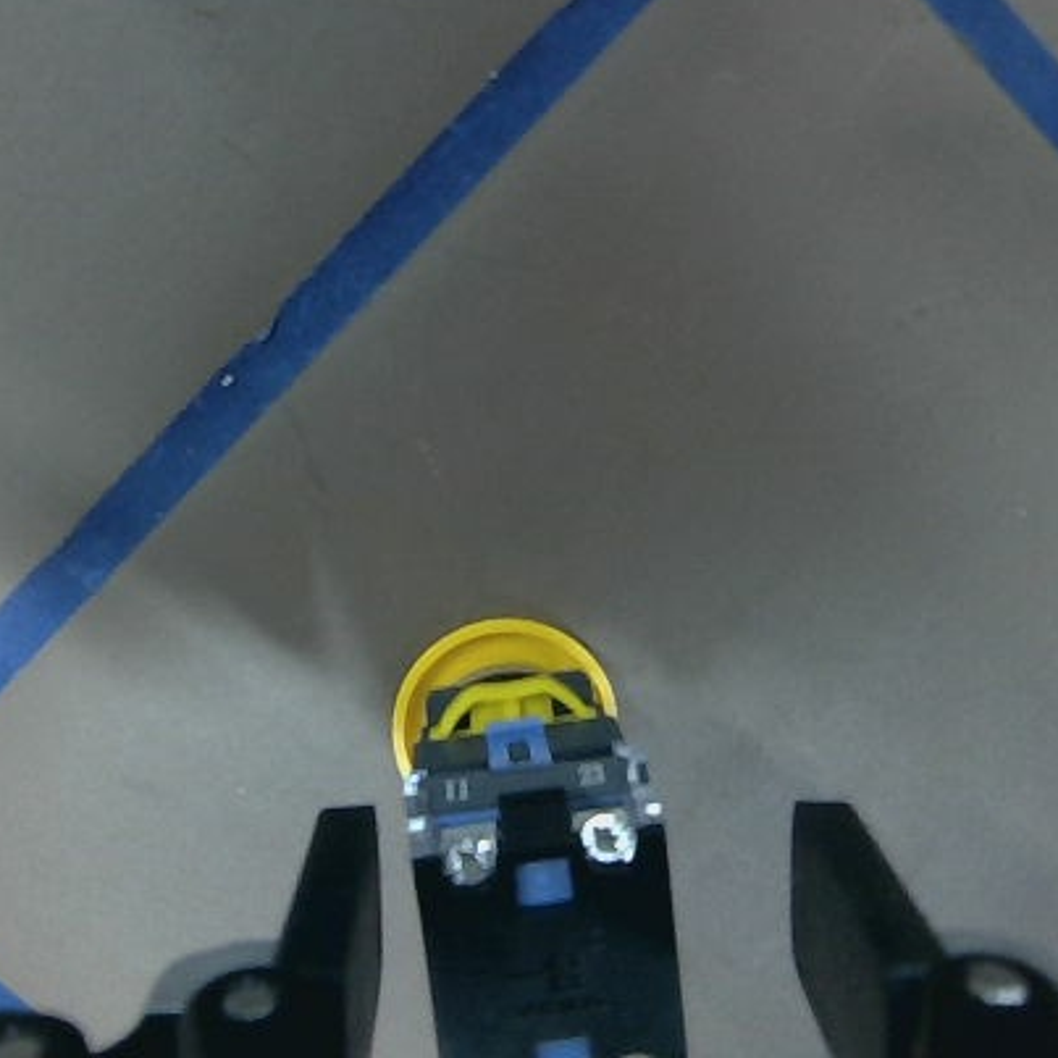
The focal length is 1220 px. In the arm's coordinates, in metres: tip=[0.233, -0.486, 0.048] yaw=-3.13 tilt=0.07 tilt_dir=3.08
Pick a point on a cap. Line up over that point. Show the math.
Cap: pixel (497, 678)
Spot straight below the gripper: (582, 869)
Gap right in the picture ≈ -0.008 m
Gap up in the picture ≈ 0.015 m
Picture right, in the arm's axes = (cos(yaw), sin(yaw)) = (cos(-3.13), sin(-3.13)) = (-1.000, -0.012)
Picture up, in the arm's axes = (-sin(yaw), cos(yaw)) = (0.012, -1.000)
Move = gap right × picture right + gap up × picture up = -0.008 × (-1.000, -0.012) + 0.015 × (0.012, -1.000) = (0.008, -0.015) m
Target = tip + move = (0.233, -0.486) + (0.008, -0.015) = (0.241, -0.501) m
Distance to move = √(0.008² + (-0.015)²) = 0.017 m
Lined up before moving (within 0.02 m)? 0.017 < 0.02, so yes
